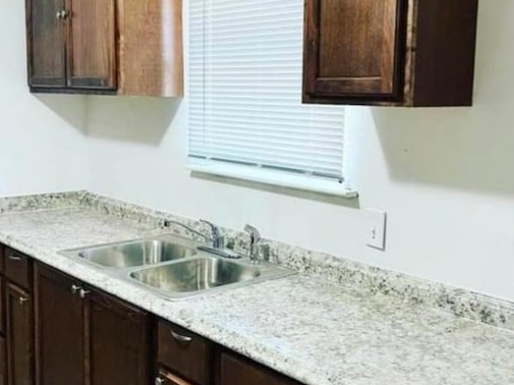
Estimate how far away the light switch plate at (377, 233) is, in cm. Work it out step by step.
Opposite edges: (376, 210), (375, 249)
Actual span ≈ 12.9 cm
Apparent span = √((376 − 375)² + (249 − 210)²) = 39 px
Focal length ≈ 660 px
Depth = focal length × actual span ÷ apparent span = 660 × 12.9 ÷ 39 = 218.3 cm
